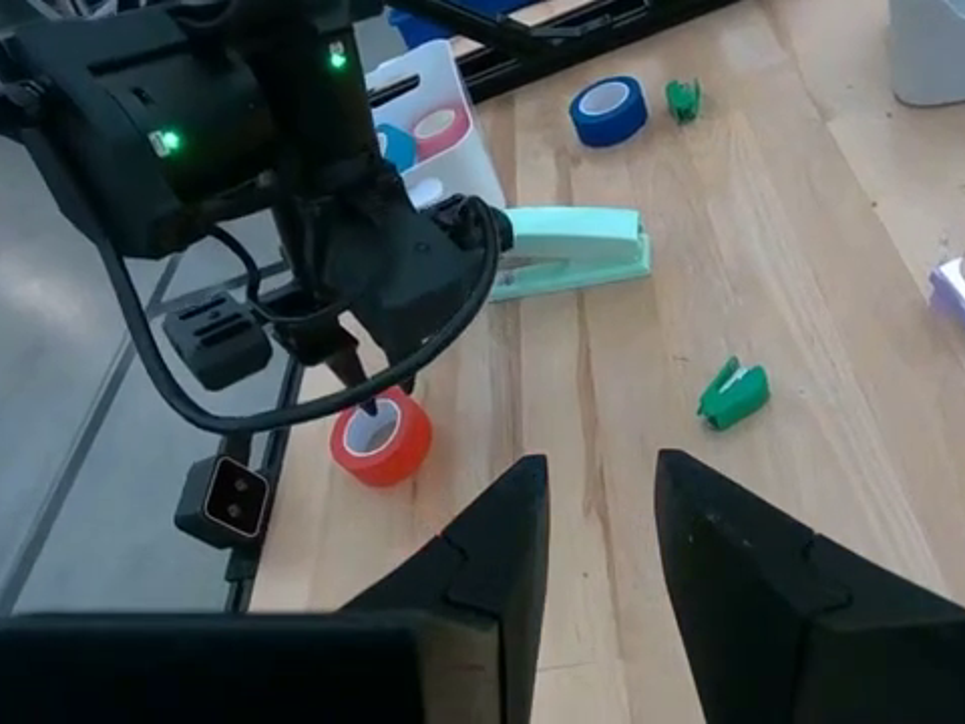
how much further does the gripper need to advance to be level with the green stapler 32.9 cm.
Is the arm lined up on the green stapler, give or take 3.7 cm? Yes.
